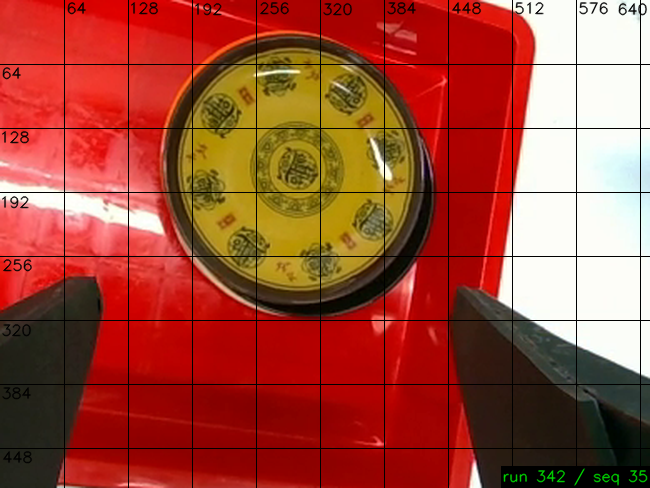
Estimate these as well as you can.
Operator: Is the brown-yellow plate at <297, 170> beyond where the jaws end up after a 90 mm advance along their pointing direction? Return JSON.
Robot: {"answer": true}
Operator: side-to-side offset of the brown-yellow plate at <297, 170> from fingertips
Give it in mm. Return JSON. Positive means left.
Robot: {"left_mm": -5}
